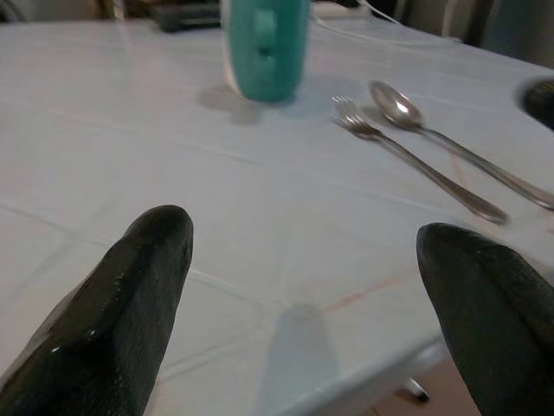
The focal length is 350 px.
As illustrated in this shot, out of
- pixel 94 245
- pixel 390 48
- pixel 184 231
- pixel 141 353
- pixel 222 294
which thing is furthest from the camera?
pixel 390 48

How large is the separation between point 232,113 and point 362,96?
144mm

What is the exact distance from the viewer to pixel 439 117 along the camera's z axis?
0.338 m

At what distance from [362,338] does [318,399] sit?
32 mm

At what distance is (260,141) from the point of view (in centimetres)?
28.1

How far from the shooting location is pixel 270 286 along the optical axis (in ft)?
0.542

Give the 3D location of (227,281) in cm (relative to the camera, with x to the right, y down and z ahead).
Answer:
(-2.6, 3.6, 16.6)

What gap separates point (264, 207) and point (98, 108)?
0.211m

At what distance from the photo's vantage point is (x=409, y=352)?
143mm

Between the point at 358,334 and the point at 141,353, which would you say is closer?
the point at 141,353

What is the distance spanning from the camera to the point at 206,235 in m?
0.190

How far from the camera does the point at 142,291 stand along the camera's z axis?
6.5 cm

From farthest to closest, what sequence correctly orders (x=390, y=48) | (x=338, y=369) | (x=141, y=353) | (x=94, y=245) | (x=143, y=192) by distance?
(x=390, y=48)
(x=143, y=192)
(x=94, y=245)
(x=338, y=369)
(x=141, y=353)

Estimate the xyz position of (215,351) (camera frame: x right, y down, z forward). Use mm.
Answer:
(-26, 57, 138)

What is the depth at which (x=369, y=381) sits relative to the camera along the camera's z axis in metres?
0.135

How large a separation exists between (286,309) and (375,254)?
0.197 feet

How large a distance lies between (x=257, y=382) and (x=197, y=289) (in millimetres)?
51

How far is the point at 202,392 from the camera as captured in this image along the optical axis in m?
0.125

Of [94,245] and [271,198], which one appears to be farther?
[271,198]

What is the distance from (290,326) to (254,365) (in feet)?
0.074

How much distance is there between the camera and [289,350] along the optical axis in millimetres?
140

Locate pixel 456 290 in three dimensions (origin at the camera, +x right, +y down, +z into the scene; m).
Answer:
(0.040, 0.019, 0.080)
